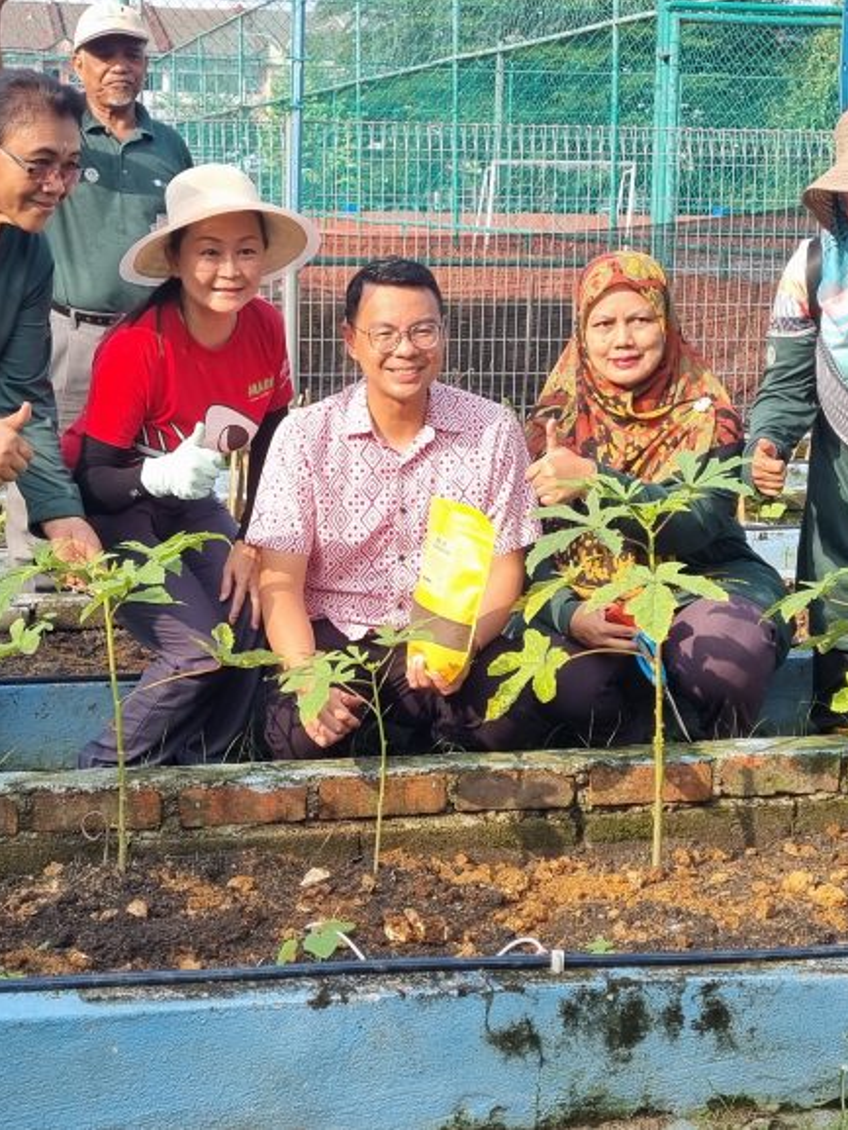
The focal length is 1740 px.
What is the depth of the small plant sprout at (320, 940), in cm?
273.6
